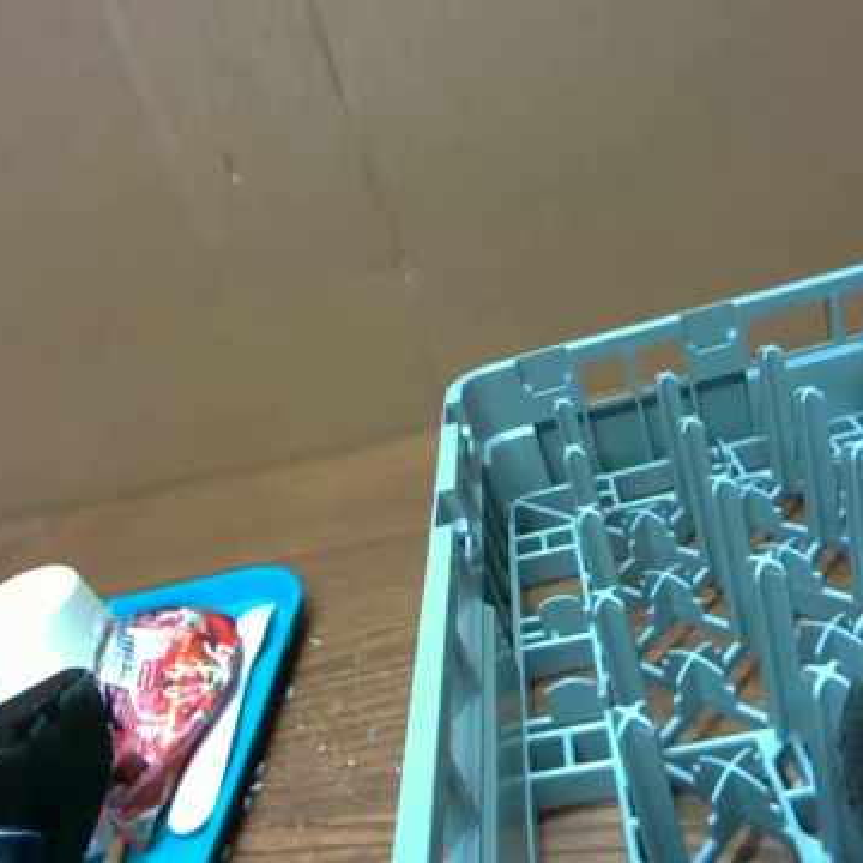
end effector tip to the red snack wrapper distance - 346 millimetres
